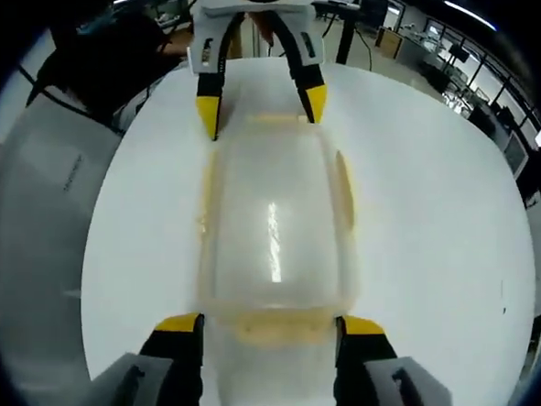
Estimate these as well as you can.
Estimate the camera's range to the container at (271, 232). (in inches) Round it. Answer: about 6 inches
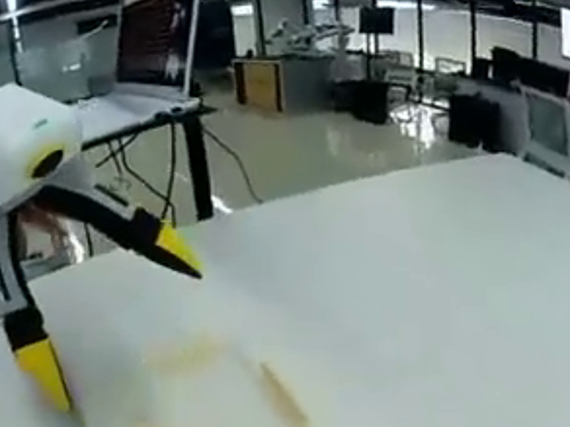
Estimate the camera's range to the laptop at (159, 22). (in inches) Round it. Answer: about 24 inches
